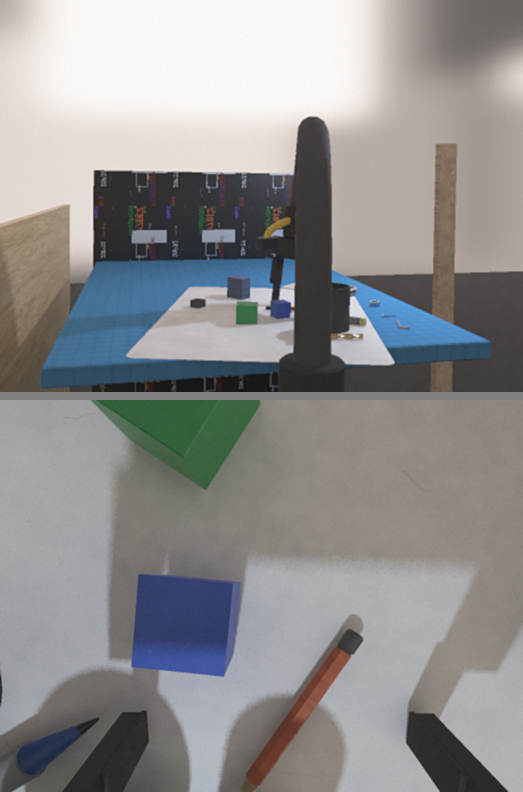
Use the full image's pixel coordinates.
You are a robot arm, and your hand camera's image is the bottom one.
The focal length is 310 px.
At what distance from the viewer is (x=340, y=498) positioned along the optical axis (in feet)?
0.408

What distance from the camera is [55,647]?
0.129m

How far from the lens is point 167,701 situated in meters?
0.130

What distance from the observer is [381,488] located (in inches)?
4.88

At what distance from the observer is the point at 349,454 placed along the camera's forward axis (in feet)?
0.405

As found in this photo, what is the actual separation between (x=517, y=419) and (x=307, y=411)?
0.082 meters

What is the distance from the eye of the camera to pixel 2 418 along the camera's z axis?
12.4cm

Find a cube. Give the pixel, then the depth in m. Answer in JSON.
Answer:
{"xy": [184, 624], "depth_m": 0.098}

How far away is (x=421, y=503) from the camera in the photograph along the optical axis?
0.124 meters

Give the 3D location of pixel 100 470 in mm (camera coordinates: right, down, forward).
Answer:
(-65, -51, 125)

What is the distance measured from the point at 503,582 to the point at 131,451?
158 millimetres

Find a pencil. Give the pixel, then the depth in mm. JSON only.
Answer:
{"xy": [302, 709], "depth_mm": 122}

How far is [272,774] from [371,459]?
13.5cm

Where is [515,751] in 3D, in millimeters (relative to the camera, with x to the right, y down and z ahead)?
(105, 65, 129)

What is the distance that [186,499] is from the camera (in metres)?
0.125

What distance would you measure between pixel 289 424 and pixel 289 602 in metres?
0.070
